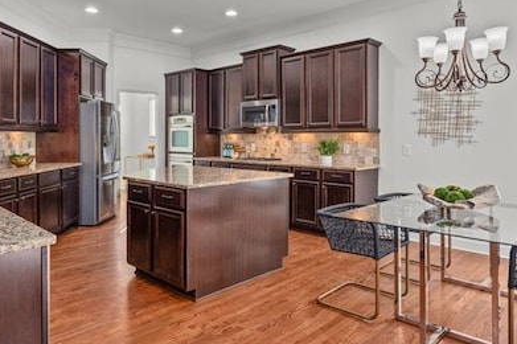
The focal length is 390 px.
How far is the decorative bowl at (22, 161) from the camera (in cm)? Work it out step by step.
Edge pixels: (8, 161), (34, 159)
True span ~ 30.0 cm
Span in the image = sqrt((34 - 8)**2 + (161 - 159)**2) = 26 px
Distance from the camera = focal length * true span / span in the image = 390 * 30.0 / 26 = 450.0 cm
